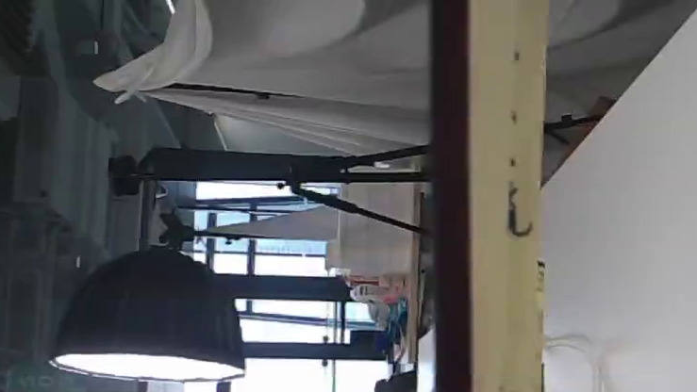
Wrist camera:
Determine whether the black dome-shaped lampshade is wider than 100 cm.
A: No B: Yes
A: No
